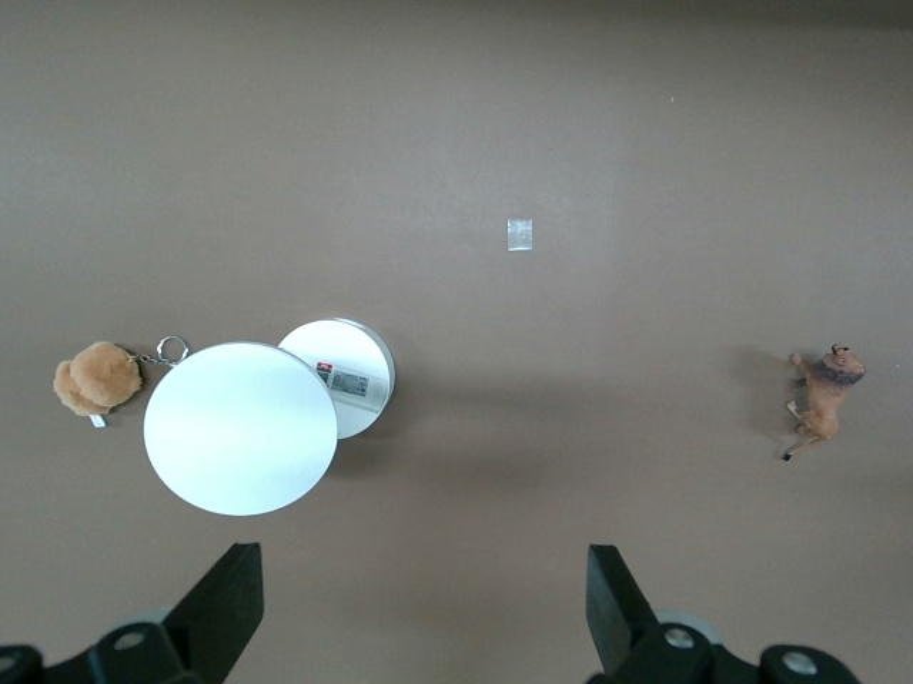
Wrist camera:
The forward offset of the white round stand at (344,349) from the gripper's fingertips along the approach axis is 370 millimetres.
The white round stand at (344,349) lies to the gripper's left.
